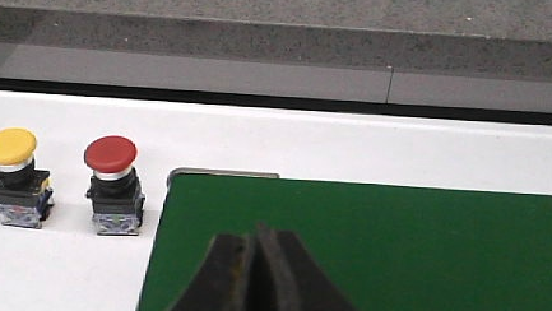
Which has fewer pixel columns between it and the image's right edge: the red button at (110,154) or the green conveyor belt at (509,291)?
the green conveyor belt
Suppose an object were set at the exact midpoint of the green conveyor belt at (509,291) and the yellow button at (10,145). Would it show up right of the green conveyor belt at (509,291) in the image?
no
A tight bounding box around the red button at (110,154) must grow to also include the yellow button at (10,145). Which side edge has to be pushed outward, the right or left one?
left
